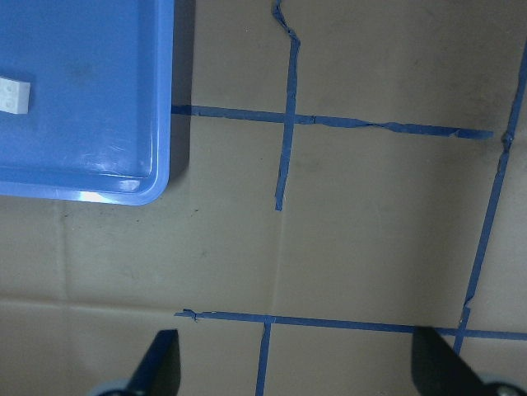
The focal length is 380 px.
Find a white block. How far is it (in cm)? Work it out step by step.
Pixel: (16, 94)
Opposite edges: (15, 79), (15, 114)
Span in the image = 114 - 79 = 35 px
True span ≈ 3.4 cm
Distance from the camera = focal length * true span / span in the image = 380 * 3.4 / 35 = 36.9 cm
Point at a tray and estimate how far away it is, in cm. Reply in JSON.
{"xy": [82, 186], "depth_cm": 40.1}
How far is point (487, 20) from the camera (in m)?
0.382
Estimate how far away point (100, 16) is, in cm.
38.0
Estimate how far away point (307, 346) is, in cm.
47.7
